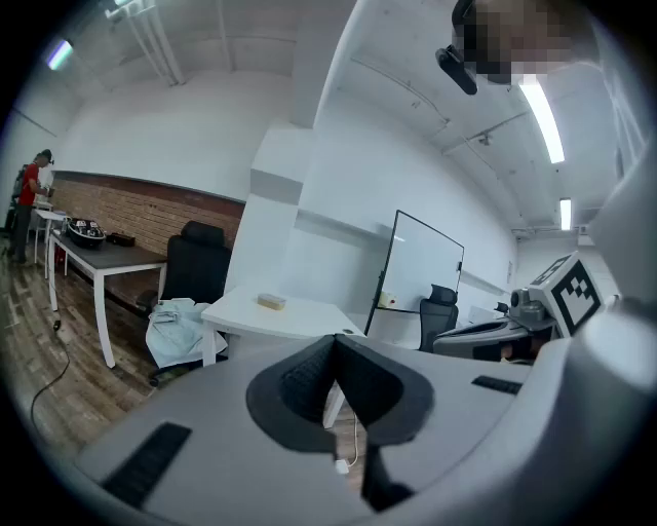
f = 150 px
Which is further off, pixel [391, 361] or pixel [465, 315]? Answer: pixel [465, 315]
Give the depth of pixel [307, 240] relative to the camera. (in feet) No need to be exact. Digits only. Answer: 5
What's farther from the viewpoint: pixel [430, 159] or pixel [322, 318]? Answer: pixel [430, 159]
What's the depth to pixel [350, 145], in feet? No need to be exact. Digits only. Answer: 4
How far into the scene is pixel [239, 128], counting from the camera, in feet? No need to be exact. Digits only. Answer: 3
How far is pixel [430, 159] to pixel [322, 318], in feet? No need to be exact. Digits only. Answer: 8
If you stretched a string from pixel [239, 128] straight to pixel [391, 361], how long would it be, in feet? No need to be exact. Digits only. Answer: 6
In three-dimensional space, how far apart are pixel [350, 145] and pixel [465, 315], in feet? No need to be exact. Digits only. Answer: 10
